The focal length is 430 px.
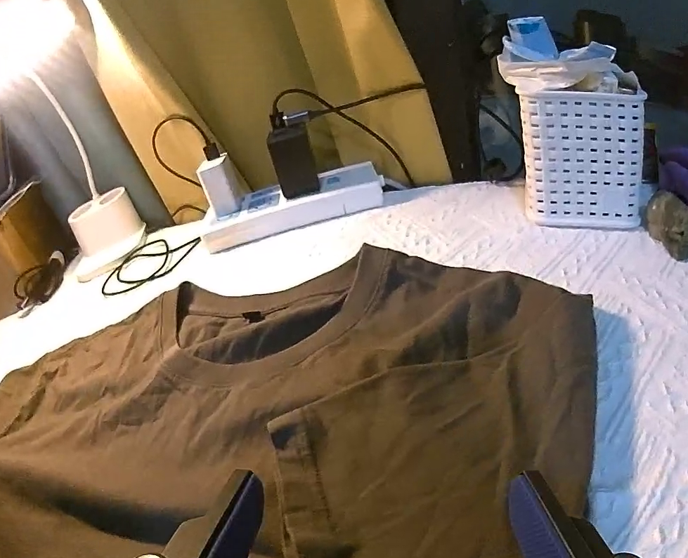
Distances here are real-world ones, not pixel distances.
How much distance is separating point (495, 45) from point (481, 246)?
8.46 inches

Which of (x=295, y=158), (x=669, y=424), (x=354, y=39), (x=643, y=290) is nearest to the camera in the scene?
(x=669, y=424)

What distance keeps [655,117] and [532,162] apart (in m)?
0.33

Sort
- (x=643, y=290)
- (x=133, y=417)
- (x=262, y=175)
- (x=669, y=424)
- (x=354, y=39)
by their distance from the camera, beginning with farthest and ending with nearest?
(x=262, y=175)
(x=354, y=39)
(x=133, y=417)
(x=643, y=290)
(x=669, y=424)

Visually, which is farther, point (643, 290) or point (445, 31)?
point (445, 31)

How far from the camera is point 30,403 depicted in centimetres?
28.4

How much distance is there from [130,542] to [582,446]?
23.4 centimetres

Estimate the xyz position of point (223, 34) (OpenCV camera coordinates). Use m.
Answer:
(-0.123, -0.250, 0.373)

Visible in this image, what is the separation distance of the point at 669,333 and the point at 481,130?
0.847ft

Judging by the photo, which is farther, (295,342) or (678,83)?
(678,83)

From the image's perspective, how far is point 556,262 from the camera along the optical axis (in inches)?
11.07

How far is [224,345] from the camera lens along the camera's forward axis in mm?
283

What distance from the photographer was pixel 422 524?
15.2cm

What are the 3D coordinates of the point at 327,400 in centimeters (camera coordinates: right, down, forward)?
(-0.9, 6.3, 21.9)

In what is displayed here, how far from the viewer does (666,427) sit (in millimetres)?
156

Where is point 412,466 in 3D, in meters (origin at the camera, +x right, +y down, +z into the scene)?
(0.030, 0.082, 0.175)

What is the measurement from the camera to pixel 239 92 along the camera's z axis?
0.41m

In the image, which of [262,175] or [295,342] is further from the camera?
[262,175]

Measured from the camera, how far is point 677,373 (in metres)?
0.18

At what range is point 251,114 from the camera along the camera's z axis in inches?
16.80

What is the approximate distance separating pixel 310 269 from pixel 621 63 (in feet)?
1.79

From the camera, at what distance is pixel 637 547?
0.12 m

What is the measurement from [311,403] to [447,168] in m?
0.29
